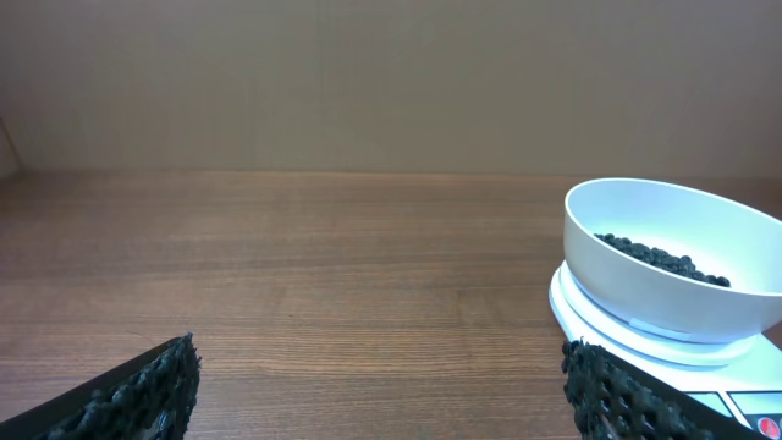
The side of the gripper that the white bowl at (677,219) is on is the right.
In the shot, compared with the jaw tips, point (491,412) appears lower.
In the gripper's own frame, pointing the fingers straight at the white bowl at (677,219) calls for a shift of 0.264 metres right and 0.086 metres down.
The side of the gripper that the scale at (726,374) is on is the right.
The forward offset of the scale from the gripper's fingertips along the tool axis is 0.129 metres.
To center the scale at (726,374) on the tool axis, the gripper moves 0.234 metres right and 0.145 metres down.
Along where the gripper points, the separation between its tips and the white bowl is 0.257 metres.
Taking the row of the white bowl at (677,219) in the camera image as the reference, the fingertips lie below it.
